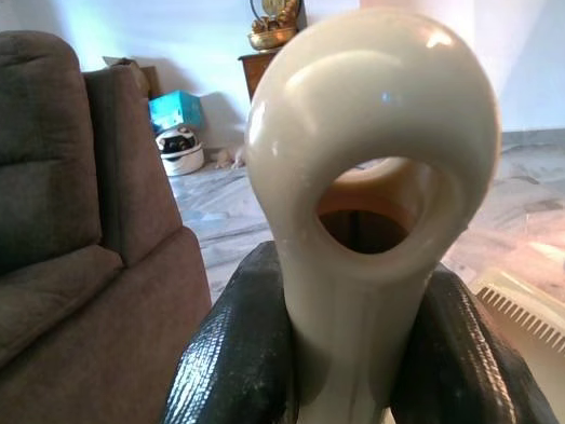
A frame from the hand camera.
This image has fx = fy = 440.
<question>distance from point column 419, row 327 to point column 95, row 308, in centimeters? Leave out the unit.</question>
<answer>83.7</answer>
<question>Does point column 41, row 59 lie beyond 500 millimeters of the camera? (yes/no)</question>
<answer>yes</answer>
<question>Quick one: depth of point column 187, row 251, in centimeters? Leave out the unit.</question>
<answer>102.3</answer>
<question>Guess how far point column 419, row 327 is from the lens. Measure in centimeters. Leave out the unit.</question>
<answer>6.8</answer>
